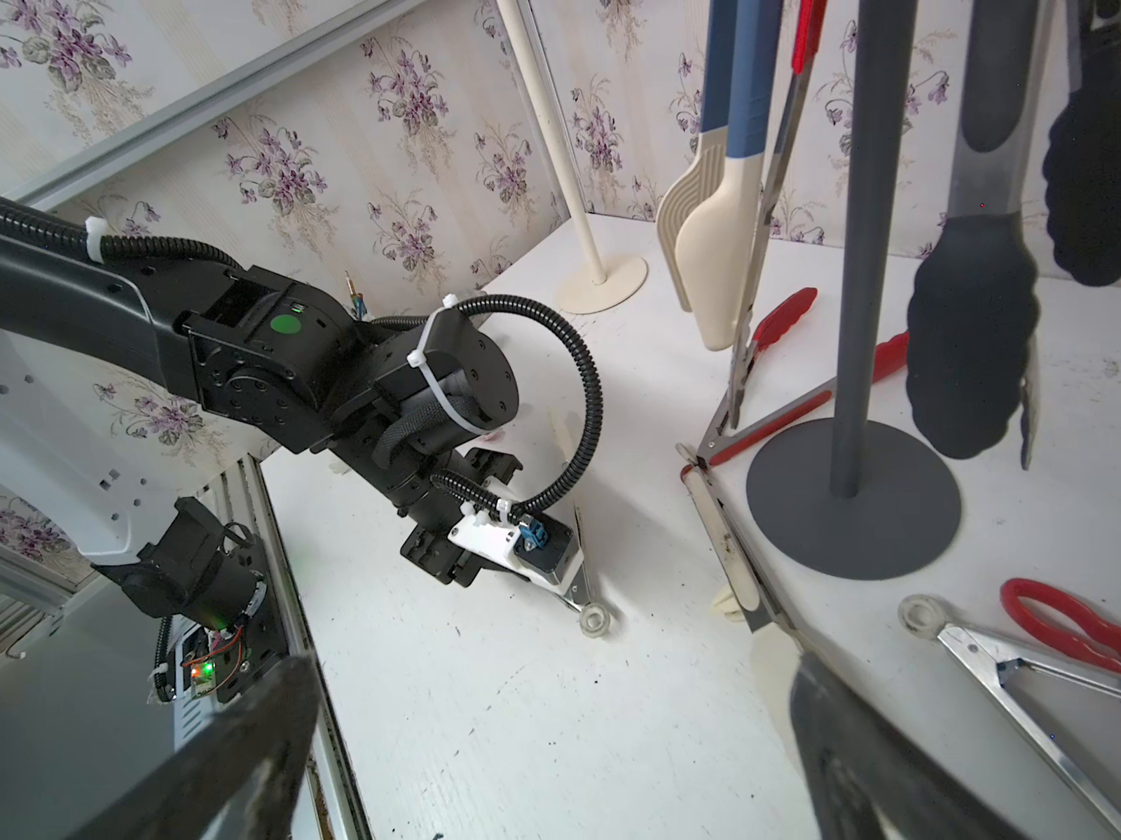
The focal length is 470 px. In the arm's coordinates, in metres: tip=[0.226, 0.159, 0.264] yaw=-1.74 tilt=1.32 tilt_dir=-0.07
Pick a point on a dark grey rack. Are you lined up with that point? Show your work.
Dark grey rack: at (860, 291)
Spot straight below the gripper: below the image
Error right in the image ≈ 0.149 m
Error up in the image ≈ 0.193 m
Image right, in the arm's axes = (cos(yaw), sin(yaw)) = (cos(-1.74), sin(-1.74)) = (-0.168, -0.986)
Image up, in the arm's axes = (-sin(yaw), cos(yaw)) = (0.986, -0.168)
Move = error right × image right + error up × image up = 0.149 × (-0.168, -0.986) + 0.193 × (0.986, -0.168) = (0.165, -0.179) m
New position = tip + move = (0.226, 0.159) + (0.165, -0.179) = (0.391, -0.020) m
Distance to move = √(0.165² + (-0.179)²) = 0.243 m
Lined up (within 0.02 m)? 0.243 ≥ 0.02, so no
